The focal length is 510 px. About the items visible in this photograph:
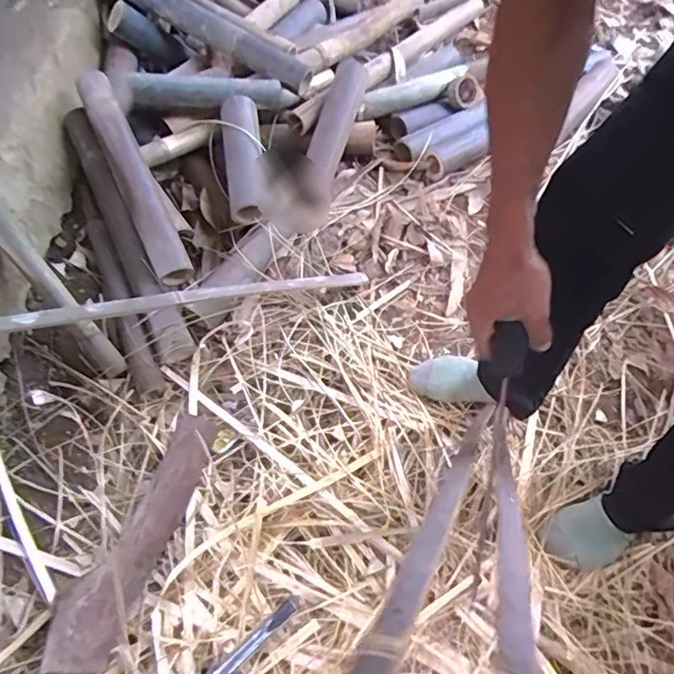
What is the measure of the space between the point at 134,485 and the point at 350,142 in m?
0.897

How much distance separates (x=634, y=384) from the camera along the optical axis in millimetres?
980

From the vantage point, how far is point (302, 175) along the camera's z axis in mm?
1157

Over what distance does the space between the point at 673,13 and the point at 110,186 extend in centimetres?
178.3

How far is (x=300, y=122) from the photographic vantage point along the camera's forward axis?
1187 millimetres

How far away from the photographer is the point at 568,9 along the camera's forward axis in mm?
379

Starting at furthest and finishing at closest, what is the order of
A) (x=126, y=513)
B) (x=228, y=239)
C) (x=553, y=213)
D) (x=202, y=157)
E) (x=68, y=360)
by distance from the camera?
(x=202, y=157)
(x=228, y=239)
(x=68, y=360)
(x=126, y=513)
(x=553, y=213)

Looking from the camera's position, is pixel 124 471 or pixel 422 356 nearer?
pixel 124 471

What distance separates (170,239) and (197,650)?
0.716 m

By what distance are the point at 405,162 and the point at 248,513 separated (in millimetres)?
882

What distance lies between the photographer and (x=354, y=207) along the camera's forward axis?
121.1 cm

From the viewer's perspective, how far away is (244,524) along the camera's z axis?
2.669 ft

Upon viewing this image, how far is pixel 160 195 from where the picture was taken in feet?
3.528

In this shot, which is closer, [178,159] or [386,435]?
[386,435]

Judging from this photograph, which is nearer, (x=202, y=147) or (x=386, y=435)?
(x=386, y=435)

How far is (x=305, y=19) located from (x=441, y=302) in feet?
3.141

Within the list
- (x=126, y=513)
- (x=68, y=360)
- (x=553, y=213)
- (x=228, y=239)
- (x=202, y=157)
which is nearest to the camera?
(x=553, y=213)

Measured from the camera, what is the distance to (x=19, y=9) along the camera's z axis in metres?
1.150

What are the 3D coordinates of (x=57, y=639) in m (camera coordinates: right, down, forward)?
(-0.390, 0.423, 0.710)

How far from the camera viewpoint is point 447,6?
61.42 inches

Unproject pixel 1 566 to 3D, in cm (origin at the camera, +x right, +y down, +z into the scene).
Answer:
(-52.5, 35.8, 79.4)

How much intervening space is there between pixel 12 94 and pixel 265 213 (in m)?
0.537

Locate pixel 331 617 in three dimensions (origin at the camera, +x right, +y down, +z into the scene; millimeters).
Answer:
(-8, 419, 759)
